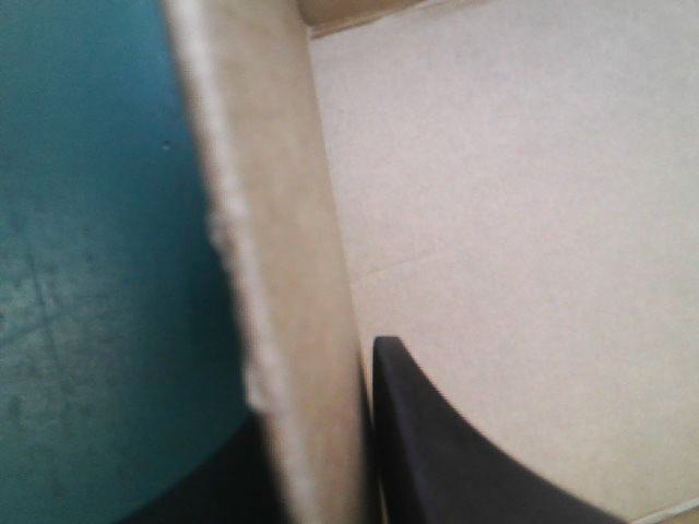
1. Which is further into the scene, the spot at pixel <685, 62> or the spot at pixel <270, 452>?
The spot at pixel <685, 62>
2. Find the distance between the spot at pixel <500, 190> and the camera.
15.2 centimeters
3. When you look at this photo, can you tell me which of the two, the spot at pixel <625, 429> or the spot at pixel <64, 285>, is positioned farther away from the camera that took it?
The spot at pixel <625, 429>
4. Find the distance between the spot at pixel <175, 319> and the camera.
14.7 centimeters
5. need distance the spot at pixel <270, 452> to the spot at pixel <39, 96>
10.9 centimeters
